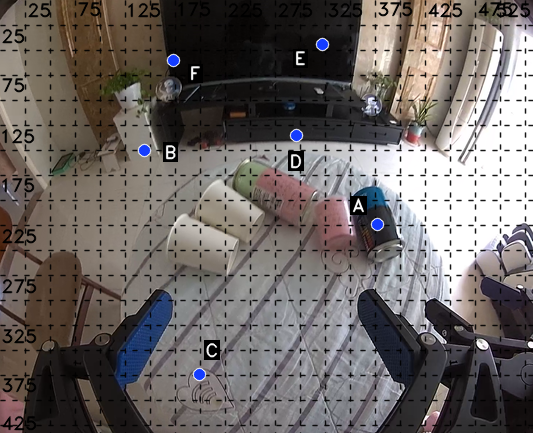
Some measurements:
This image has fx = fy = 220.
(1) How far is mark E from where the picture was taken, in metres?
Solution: 1.28 m
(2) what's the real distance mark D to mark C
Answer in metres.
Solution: 1.72 m
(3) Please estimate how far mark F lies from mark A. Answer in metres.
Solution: 1.72 m
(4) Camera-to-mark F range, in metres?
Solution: 1.25 m
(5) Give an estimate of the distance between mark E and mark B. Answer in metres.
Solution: 1.63 m
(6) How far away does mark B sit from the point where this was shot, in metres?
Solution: 1.61 m
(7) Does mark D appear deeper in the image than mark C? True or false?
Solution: True
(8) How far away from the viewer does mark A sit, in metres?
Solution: 0.31 m
